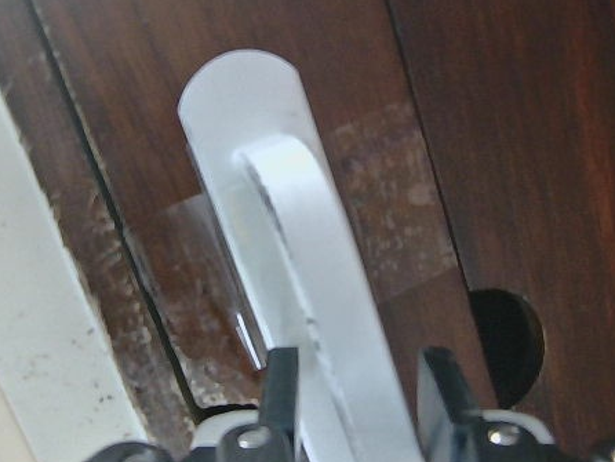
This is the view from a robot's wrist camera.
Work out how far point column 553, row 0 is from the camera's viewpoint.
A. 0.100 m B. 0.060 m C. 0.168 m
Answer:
C
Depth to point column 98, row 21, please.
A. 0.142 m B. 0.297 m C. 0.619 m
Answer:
A
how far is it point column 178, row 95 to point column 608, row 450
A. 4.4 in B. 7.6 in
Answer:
A
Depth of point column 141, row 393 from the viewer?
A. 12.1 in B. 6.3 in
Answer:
B
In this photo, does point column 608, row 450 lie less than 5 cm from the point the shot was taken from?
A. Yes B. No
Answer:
B
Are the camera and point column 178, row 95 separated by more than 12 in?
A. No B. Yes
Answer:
A
